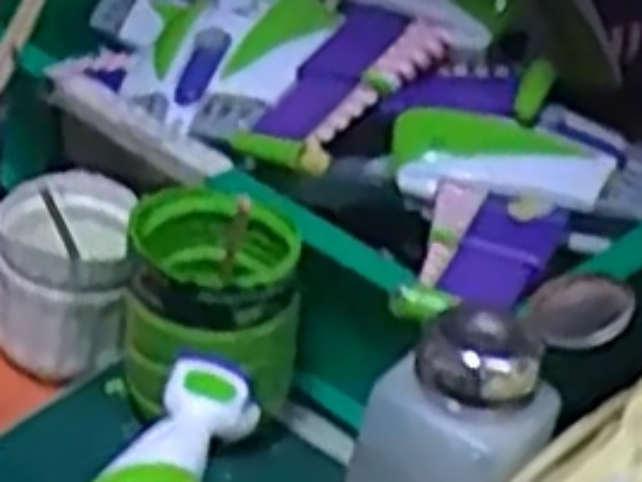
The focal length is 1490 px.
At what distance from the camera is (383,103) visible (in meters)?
0.618

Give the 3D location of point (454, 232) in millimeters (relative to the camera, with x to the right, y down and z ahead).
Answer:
(49, -3, 561)

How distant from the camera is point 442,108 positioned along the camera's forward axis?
622 millimetres

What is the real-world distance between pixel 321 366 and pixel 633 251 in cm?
12.7

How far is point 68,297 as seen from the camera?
1.865ft

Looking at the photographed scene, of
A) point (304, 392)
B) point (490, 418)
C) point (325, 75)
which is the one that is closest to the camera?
point (490, 418)

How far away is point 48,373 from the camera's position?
0.583 m

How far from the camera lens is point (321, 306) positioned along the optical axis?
0.561 metres

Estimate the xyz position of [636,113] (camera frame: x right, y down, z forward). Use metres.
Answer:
(0.147, -0.060, 0.720)

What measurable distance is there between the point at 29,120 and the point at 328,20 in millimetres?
149

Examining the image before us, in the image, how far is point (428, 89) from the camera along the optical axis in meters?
0.626

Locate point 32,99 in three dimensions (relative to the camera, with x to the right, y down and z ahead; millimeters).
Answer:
(-117, -57, 600)

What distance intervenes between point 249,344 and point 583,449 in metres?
0.125

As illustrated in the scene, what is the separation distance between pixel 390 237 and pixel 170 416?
9.27 inches

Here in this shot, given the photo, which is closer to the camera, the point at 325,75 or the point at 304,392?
the point at 304,392

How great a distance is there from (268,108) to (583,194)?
0.135 m

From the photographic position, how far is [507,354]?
1.571 feet

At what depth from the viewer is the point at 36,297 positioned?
0.568m

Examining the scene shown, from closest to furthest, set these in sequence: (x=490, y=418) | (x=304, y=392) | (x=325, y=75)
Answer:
(x=490, y=418) < (x=304, y=392) < (x=325, y=75)

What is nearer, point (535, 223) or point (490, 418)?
point (490, 418)

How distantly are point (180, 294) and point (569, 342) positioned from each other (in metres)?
0.132

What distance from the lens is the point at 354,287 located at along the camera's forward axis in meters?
0.562
